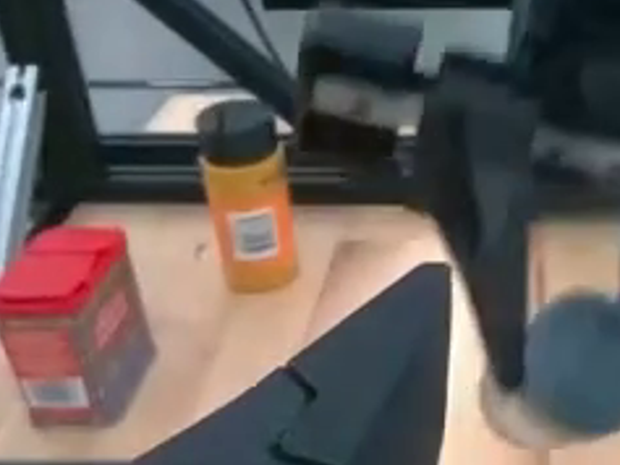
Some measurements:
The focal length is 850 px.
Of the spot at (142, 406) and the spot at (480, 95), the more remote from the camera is the spot at (142, 406).
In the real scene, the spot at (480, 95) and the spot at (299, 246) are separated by 14 inches, point to point.
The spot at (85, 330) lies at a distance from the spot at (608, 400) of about 12 inches.
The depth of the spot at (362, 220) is 24 inches.
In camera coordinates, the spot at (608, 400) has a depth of 8 inches.
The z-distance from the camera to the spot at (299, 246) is 23 inches.
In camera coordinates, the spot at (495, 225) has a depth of 9 inches.
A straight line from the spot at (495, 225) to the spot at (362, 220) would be 15 inches long.
